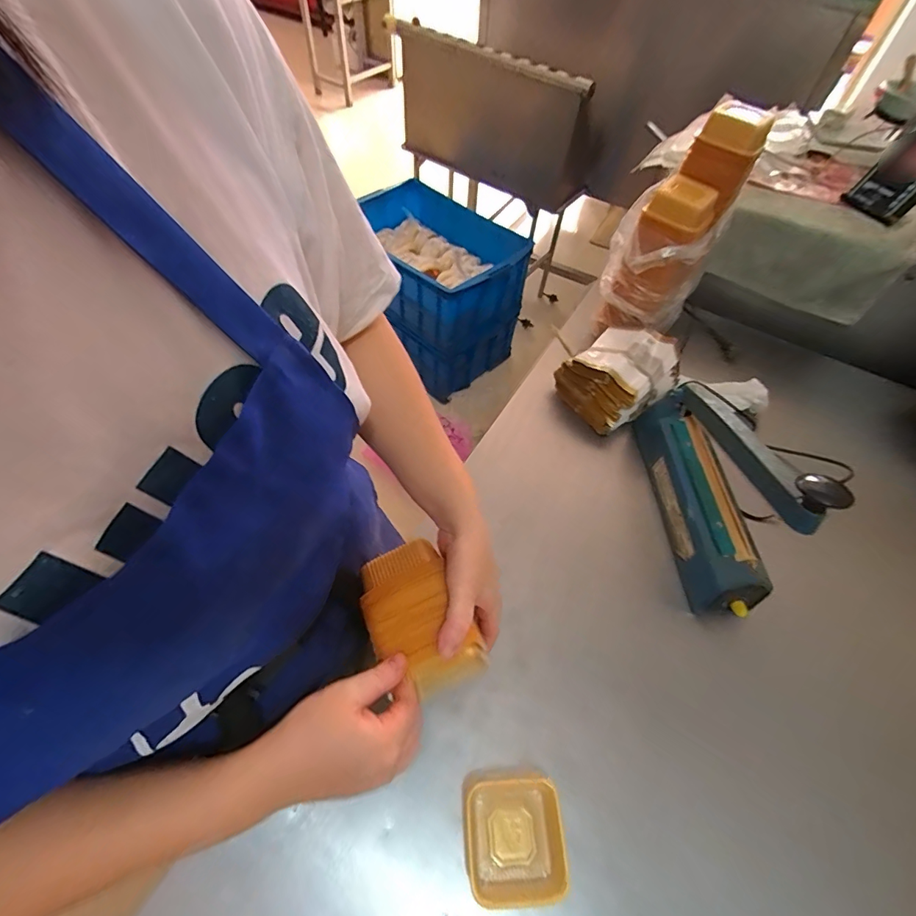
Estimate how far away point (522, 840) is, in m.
0.40
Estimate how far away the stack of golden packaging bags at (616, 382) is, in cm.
74.4
